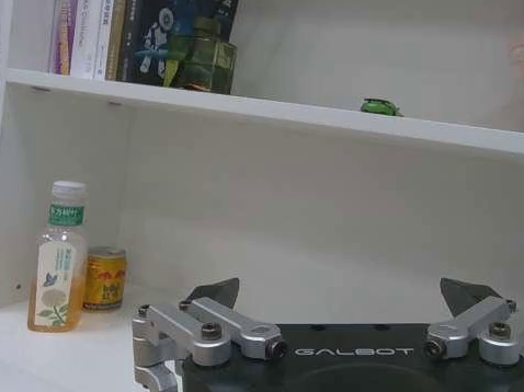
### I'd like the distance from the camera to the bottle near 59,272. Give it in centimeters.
57.0 centimeters

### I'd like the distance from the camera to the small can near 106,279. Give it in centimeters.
65.3 centimeters

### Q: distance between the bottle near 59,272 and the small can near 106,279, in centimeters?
9.0 centimeters

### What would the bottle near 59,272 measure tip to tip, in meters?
0.204 meters

